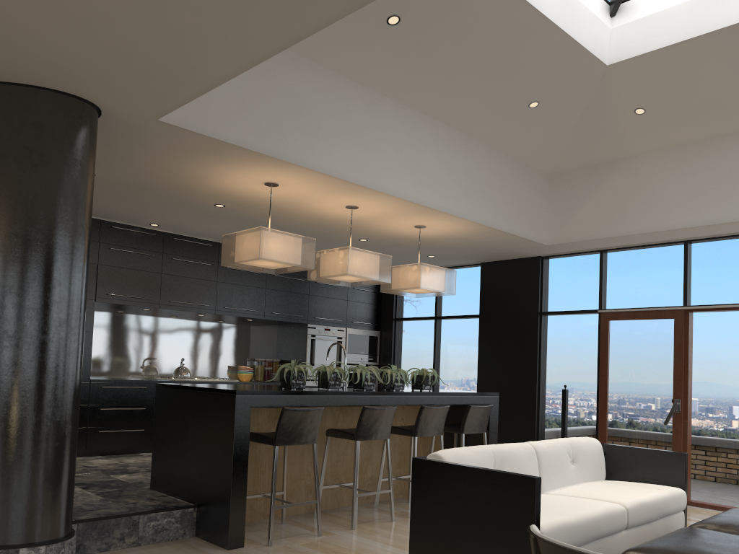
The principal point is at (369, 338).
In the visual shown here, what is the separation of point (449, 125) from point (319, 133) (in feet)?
5.33

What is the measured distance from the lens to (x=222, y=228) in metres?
6.99

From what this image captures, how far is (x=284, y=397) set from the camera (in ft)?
15.1

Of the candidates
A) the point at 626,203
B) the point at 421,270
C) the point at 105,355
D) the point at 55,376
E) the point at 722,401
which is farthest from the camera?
the point at 722,401

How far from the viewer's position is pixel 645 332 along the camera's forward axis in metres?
6.88

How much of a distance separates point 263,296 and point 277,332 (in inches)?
43.3

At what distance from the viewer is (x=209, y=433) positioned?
178 inches

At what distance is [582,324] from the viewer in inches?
295

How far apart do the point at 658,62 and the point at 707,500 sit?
4.48 m

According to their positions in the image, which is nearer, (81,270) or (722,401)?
(81,270)

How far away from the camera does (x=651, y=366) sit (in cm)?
681

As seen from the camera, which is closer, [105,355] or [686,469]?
[686,469]

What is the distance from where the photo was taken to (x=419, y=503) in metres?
3.62

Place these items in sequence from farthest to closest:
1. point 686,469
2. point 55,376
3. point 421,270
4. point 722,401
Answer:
point 722,401
point 421,270
point 686,469
point 55,376

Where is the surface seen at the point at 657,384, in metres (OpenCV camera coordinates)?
(3.05, 0.50, 6.75)

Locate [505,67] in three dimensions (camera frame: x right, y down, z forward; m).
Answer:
(1.12, -2.23, 5.26)

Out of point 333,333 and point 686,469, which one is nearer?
point 686,469

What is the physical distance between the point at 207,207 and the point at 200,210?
0.51 ft

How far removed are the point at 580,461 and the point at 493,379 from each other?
11.8 feet

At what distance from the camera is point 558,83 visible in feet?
18.3

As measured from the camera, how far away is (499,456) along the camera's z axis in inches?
155

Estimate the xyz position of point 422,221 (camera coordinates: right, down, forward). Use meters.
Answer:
(0.53, -1.15, 6.32)

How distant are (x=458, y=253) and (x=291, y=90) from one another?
371 centimetres
